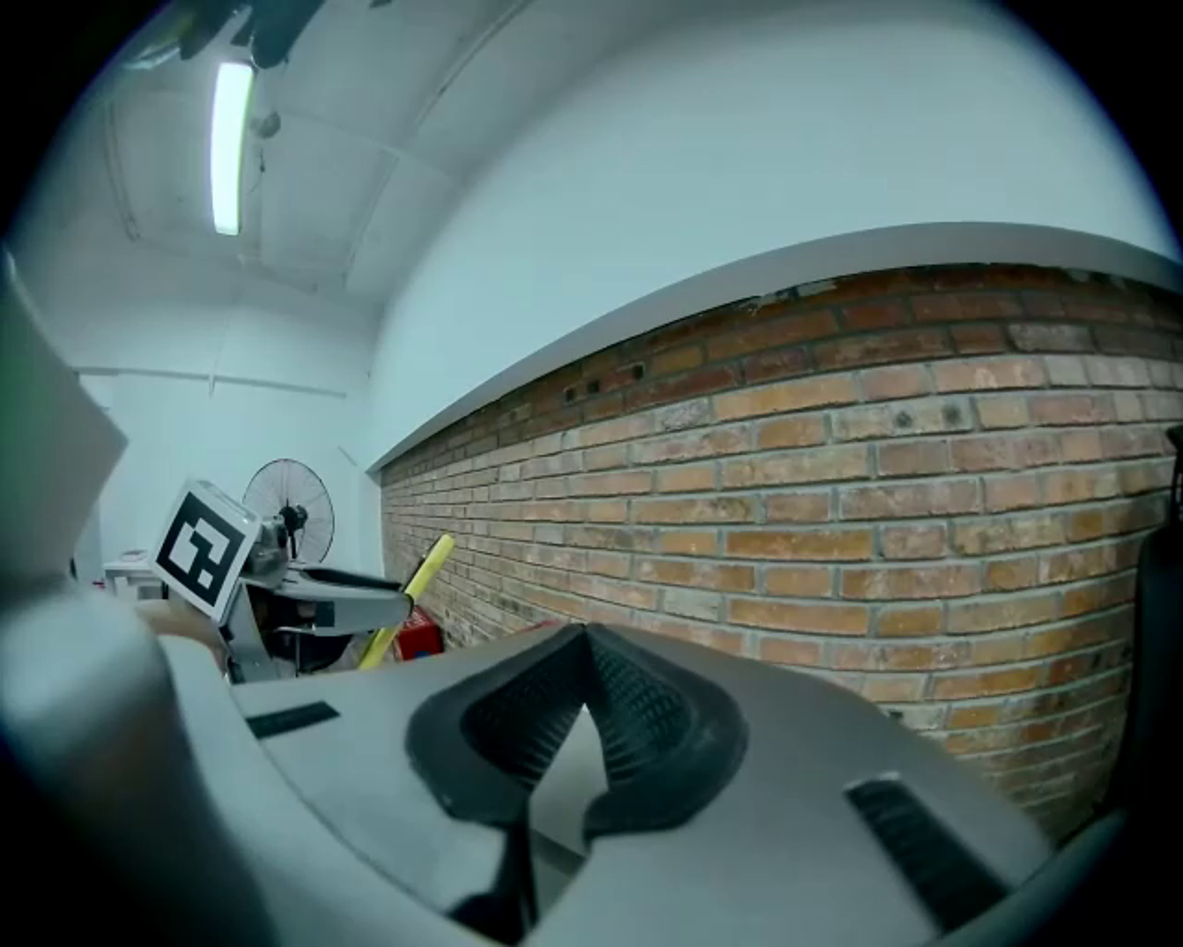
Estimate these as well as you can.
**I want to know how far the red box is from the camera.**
1058 mm

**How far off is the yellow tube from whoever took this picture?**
169 mm

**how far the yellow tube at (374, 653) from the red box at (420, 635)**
1225 mm

